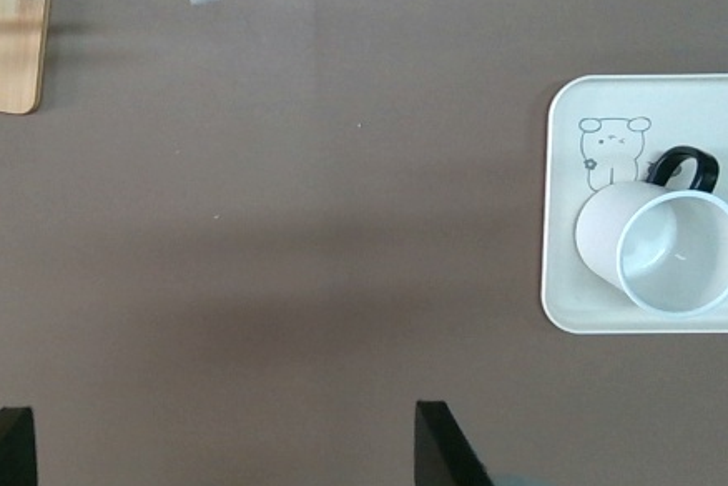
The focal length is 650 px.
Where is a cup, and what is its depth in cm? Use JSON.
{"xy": [668, 247], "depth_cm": 54.6}
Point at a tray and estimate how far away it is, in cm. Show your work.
Pixel: (614, 125)
Opposite edges: (668, 75), (668, 332)
Size in pixels = 332 − 75 = 257 px
True size ≈ 21.9 cm
Distance = focal length × true size / size in pixels = 650 × 21.9 / 257 = 55.4 cm
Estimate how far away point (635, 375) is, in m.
0.561
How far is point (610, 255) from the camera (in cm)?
47.9
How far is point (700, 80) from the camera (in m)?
0.527
